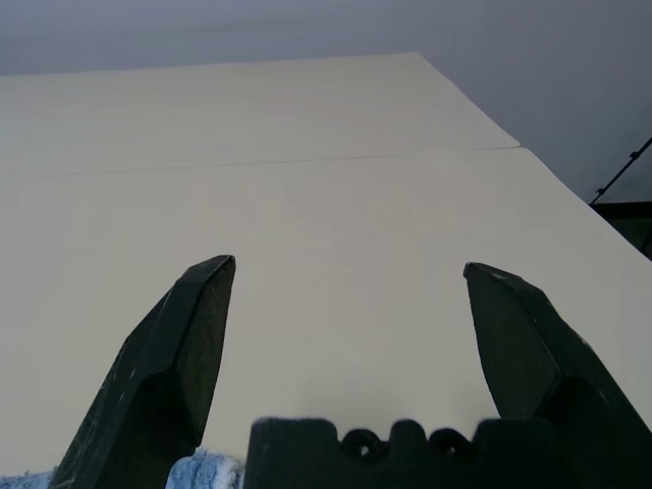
Question: Compare the depth of the point at x=307, y=40 and the point at x=330, y=333; which is closer to the camera?
Answer: The point at x=330, y=333.

Question: ok so the point at x=126, y=459 and the point at x=40, y=398, which one is further away from the camera in this shot
Answer: The point at x=40, y=398.

Question: what is distance of the point at x=129, y=374 to the camera
Answer: 71 mm.

Question: So which is further, the point at x=360, y=325 or the point at x=531, y=231?
Answer: The point at x=531, y=231.

Question: The point at x=307, y=40 to the point at x=40, y=398, how far?
Answer: 652 mm.

